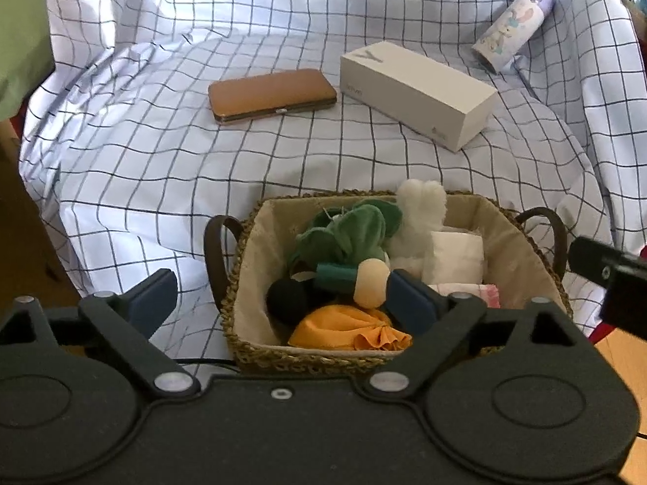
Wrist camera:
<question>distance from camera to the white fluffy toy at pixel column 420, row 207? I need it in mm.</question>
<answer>303 mm</answer>
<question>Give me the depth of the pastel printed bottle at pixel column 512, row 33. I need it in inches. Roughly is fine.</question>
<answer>18 in</answer>
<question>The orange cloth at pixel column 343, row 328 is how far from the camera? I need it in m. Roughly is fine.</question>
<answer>0.24 m</answer>
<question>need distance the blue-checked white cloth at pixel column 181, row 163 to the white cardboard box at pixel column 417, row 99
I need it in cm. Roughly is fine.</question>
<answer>26 cm</answer>
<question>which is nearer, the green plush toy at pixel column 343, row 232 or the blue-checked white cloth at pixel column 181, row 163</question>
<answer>the green plush toy</answer>
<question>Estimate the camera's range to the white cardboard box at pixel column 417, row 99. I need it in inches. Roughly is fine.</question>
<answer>14 in</answer>
